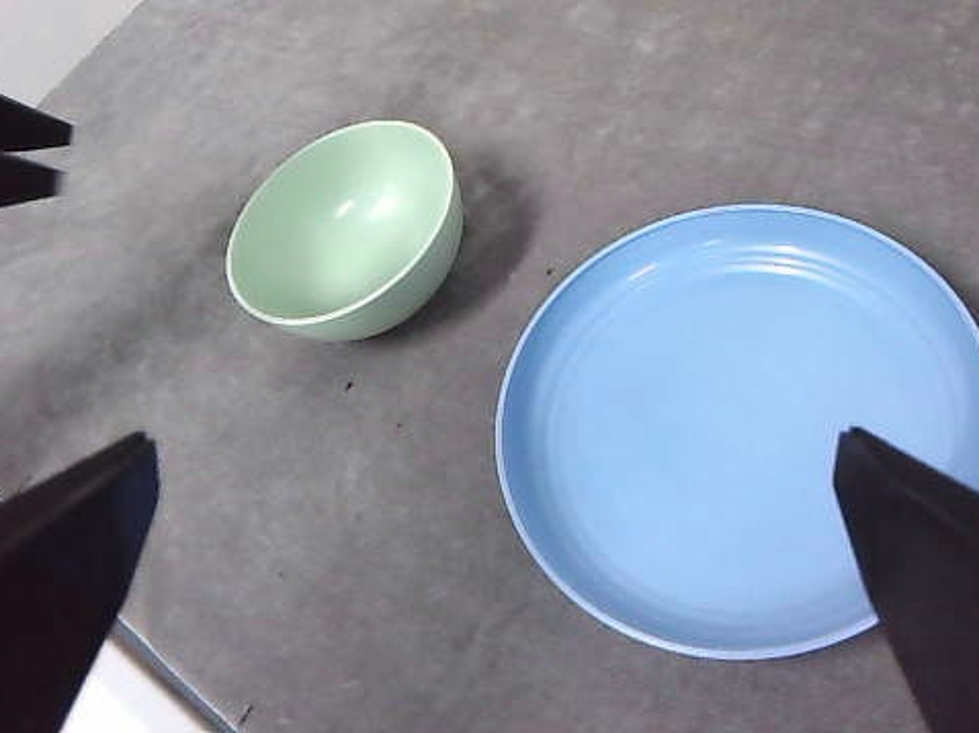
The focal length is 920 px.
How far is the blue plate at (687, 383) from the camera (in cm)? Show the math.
Real size ≈ 19.7 cm
Opposite edges: (584, 607), (897, 244)
Apparent size = √((897 − 584)² + (607 − 244)²) = 479 px
Depth = focal length × real size / apparent size = 920 × 19.7 / 479 = 37.8 cm
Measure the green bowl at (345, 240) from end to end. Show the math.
Real size ≈ 13.2 cm
Opposite edges: (265, 320), (441, 145)
Apparent size = √((441 − 265)² + (320 − 145)²) = 248 px
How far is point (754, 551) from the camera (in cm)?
35.8
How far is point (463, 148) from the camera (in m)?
0.567
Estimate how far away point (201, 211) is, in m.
0.628
